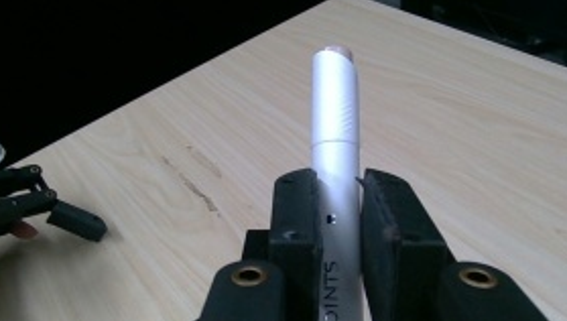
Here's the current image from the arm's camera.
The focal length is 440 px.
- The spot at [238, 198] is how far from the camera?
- About 35.9 cm
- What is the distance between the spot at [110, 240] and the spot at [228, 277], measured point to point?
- About 31.0 cm
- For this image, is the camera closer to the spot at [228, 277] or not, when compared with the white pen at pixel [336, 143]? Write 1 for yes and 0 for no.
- 1
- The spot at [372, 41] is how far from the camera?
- About 49.7 cm
